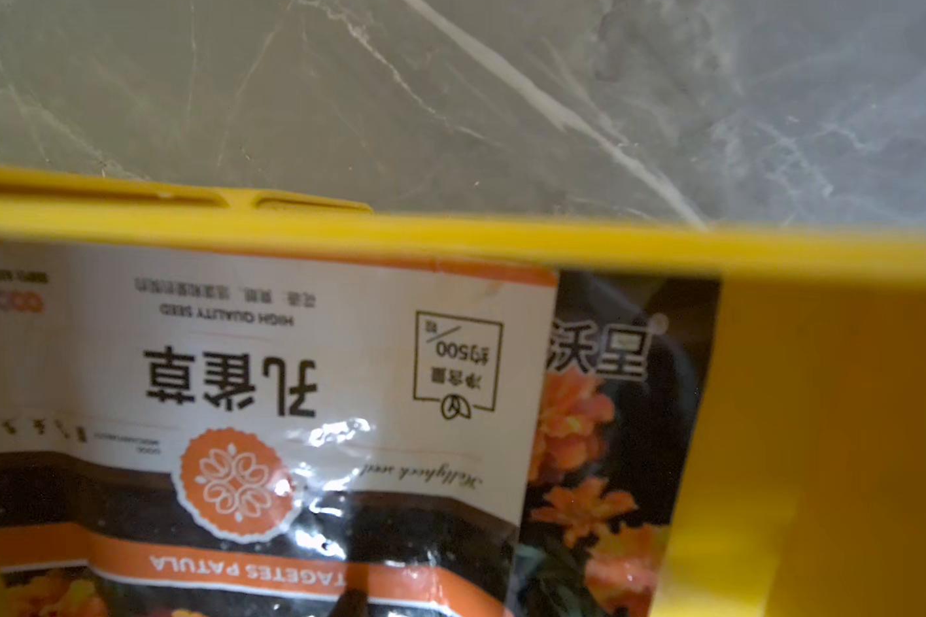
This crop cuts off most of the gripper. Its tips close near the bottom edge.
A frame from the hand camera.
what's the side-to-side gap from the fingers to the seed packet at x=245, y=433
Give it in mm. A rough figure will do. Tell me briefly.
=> 40 millimetres left, roughly.
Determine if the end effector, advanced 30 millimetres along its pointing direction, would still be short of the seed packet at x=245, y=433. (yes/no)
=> no
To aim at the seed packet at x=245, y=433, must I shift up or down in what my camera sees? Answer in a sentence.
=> Shift up, then it points at the seed packet at x=245, y=433.
